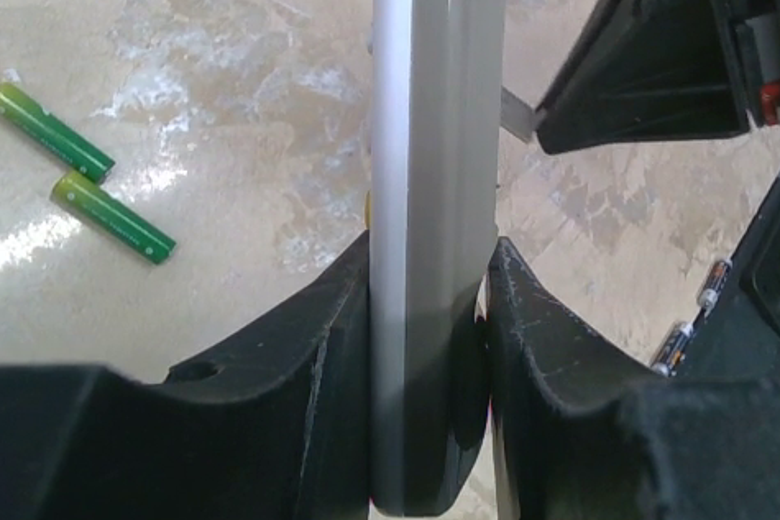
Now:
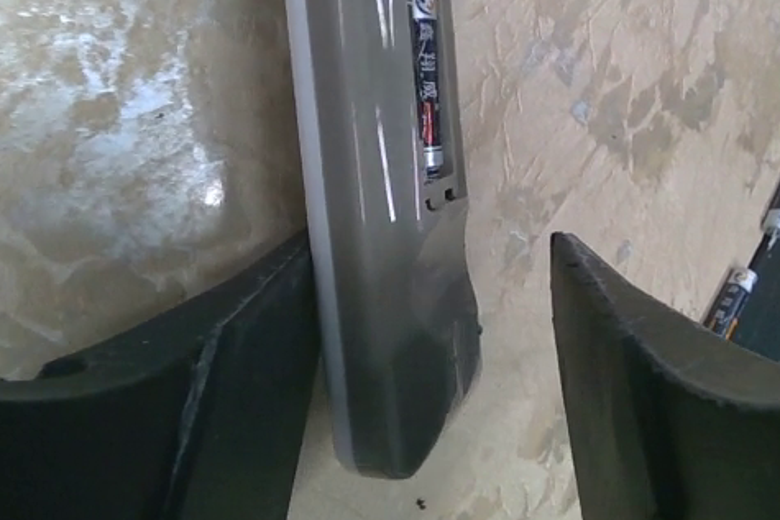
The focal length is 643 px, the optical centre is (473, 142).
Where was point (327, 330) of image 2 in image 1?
moved
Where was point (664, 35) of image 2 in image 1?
[607, 164]
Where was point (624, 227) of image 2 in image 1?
[590, 272]
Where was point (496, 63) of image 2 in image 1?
[505, 161]
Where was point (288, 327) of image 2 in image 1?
on the gripper
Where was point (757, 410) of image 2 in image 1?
on the gripper
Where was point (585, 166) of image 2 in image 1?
[560, 228]
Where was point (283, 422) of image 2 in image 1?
on the gripper
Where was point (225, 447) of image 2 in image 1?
on the gripper
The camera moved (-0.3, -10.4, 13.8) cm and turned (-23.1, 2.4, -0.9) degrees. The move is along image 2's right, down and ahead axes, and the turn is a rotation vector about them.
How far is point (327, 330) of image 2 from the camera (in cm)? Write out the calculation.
In image 1: it moved, so can't triangulate
Depth by eye ≈ 12.5 cm
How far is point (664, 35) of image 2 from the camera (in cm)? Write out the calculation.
In image 1: (607, 164)
Lens distortion: small
With the camera's turn undone = (607, 164) rotated by (23.1, -2.4, 0.9) degrees = (589, -104)
Disparity in y = -104 - 35 = -139 px
Pixels from centre = -104 - 142 = -246 px
Depth = (focal length × move down - pixels from centre × move ahead) / disparity = (643 × (-10.4) - (-246) × 13.8) / (-139) = (-6687.2 - (-3394.8)) / (-139) = -3292.4 / (-139) = 23.7 cm
